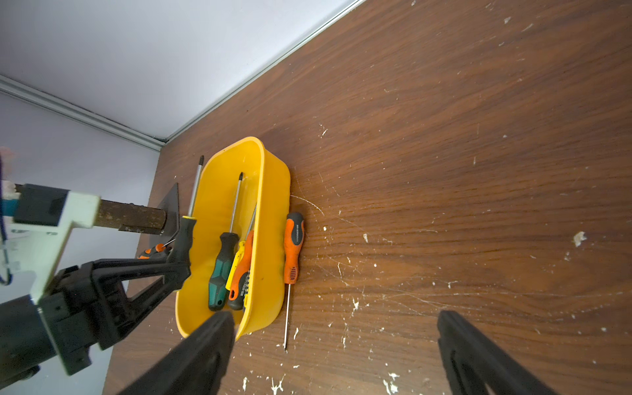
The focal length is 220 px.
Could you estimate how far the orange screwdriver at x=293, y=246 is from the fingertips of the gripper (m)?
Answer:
The Euclidean distance from the gripper fingertips to the orange screwdriver at x=293, y=246 is 0.193 m.
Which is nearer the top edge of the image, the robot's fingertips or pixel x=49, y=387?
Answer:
The robot's fingertips are closer to the top edge than pixel x=49, y=387.
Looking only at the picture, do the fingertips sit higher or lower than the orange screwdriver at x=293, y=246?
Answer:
In the picture, the fingertips appear lower than the orange screwdriver at x=293, y=246.
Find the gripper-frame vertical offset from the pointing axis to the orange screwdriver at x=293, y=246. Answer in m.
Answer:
The TCP, moving up or down in the gripper's frame to center on the orange screwdriver at x=293, y=246, needs to go 0.090 m down.
